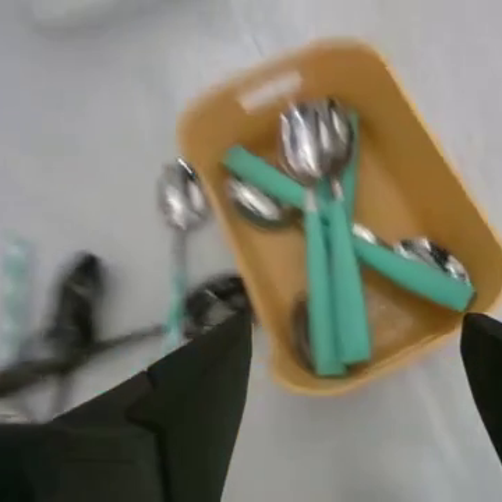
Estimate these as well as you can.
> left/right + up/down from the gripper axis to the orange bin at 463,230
8.0 cm to the right, 2.7 cm down
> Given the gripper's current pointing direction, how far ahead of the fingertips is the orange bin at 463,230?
16.2 cm
